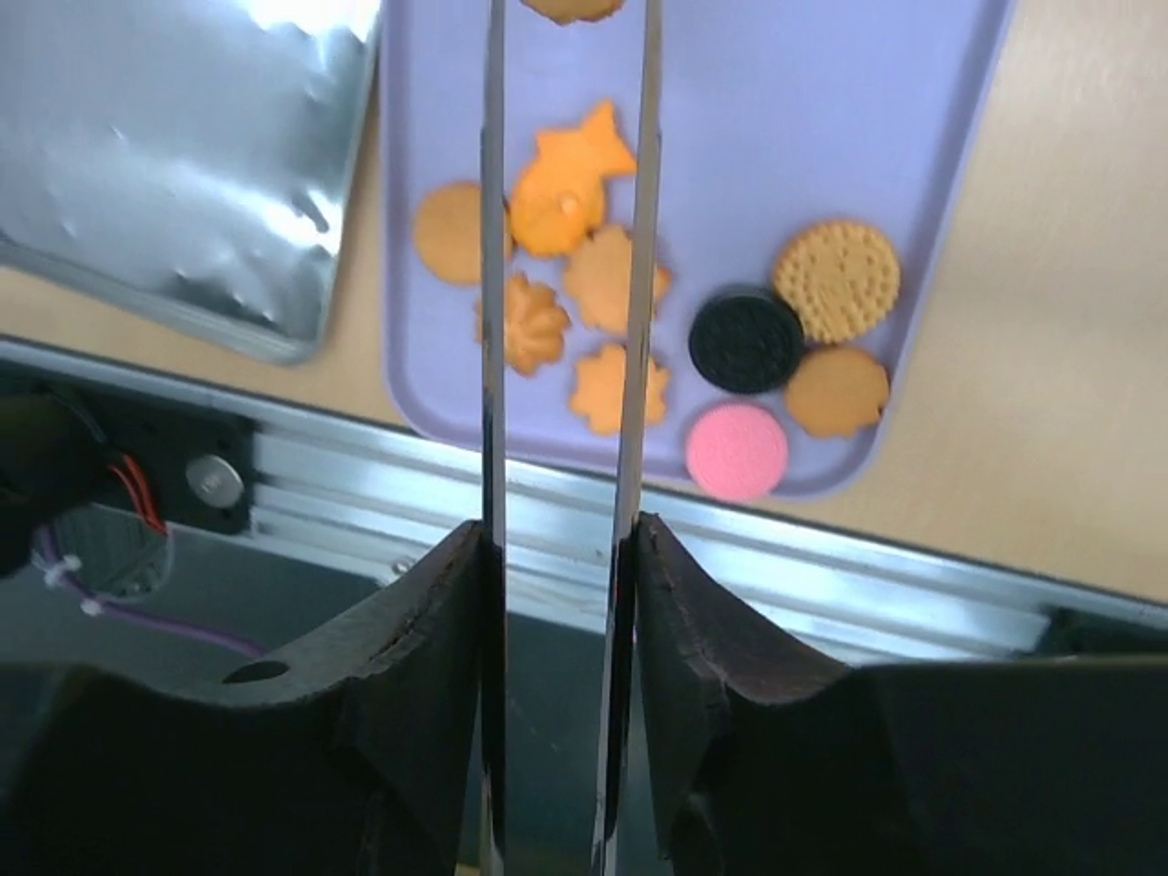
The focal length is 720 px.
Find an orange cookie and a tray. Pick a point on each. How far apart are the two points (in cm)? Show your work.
Orange cookie: at (836, 391), depth ≈ 29.4 cm
Tray: at (809, 110), depth ≈ 26.8 cm
Difference in the image plane ≈ 10.5 cm
Depth difference = 29.4 - 26.8 = 2.6 cm
Distance = √(difference in the image plane² + depth difference²) = √(10.5² + 2.6²) = 10.8 cm
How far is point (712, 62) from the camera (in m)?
0.27
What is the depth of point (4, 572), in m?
0.31
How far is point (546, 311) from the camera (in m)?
0.31
